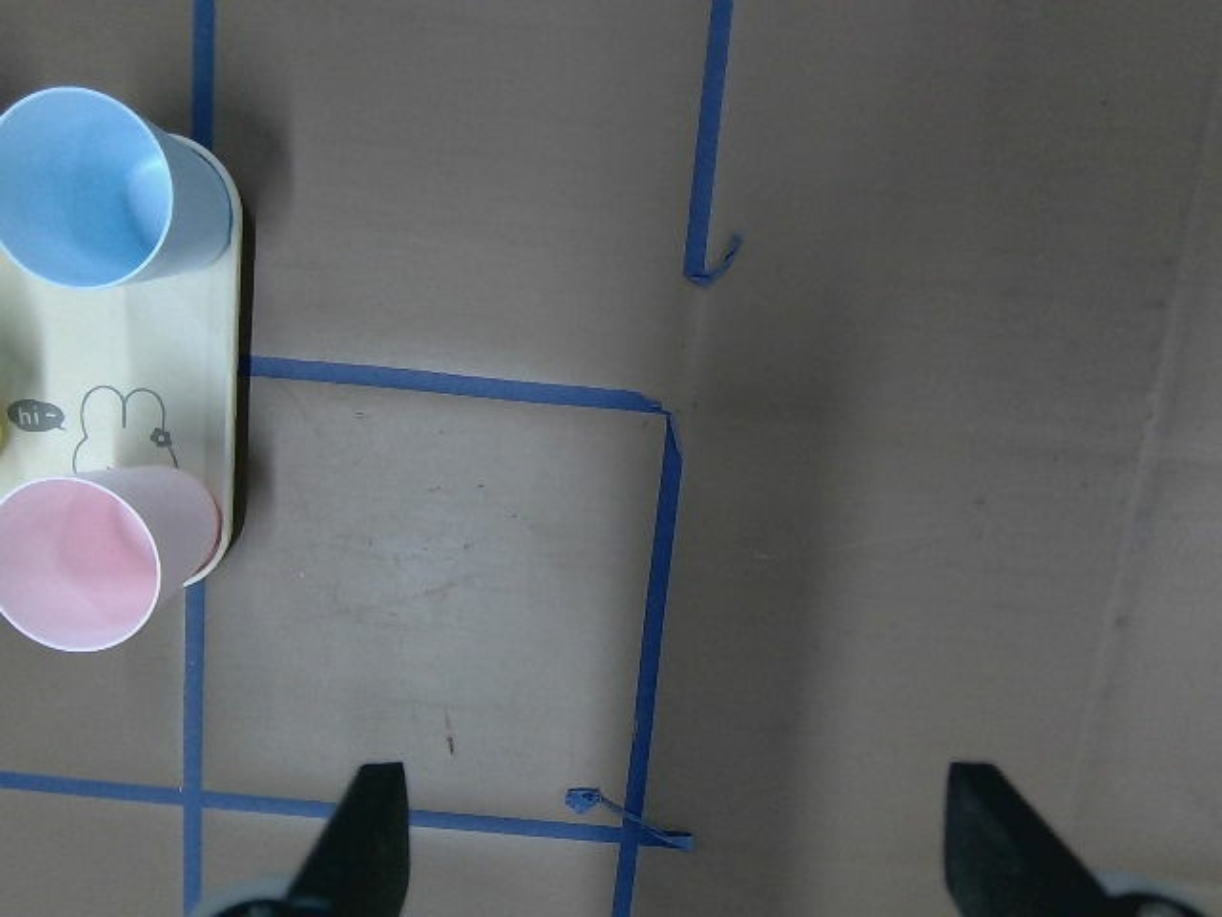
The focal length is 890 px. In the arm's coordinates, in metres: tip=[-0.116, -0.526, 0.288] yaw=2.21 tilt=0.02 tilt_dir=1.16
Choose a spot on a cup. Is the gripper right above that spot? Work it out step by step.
Cup: pixel (100, 545)
Going straight down, the gripper lands at: (638, 498)
Error right in the picture ≈ -0.264 m
Error up in the picture ≈ -0.015 m
Picture right, in the arm's axes = (cos(yaw), sin(yaw)) = (cos(2.21), sin(2.21)) = (-0.597, 0.803)
Picture up, in the arm's axes = (-sin(yaw), cos(yaw)) = (-0.803, -0.597)
Move = error right × picture right + error up × picture up = -0.264 × (-0.597, 0.803) + (-0.015) × (-0.803, -0.597) = (0.170, -0.203) m
Goal = tip + move = (-0.116, -0.526) + (0.170, -0.203) = (0.054, -0.729) m
Distance to move = √(0.170² + (-0.203)²) = 0.265 m
Lined up (within 0.02 m)? 0.265 ≥ 0.02, so no
